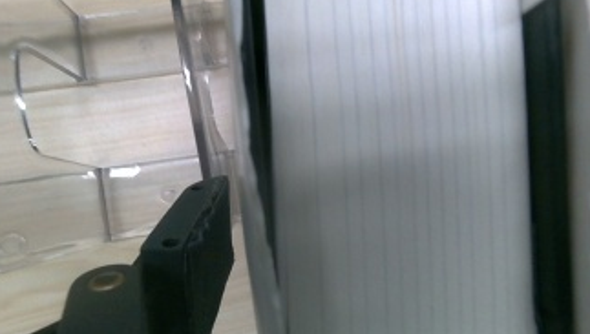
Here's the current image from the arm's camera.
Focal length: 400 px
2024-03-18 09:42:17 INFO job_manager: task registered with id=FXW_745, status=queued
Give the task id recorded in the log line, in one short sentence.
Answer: The task id is FXW_745.
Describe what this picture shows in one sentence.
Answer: A blurry close-up shows a black gripper finger beside a large pale, finely lined block with dark edges, with a clear plastic item on a light wooden surface to the left.
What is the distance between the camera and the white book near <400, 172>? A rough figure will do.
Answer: 0.06m.
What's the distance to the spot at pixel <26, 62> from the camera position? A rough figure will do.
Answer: 0.24m.
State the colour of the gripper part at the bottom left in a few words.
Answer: Black or very dark grey.
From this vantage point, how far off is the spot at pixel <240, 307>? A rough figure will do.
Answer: 0.25m.
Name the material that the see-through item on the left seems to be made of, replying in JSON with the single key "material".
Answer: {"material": "clear plastic"}
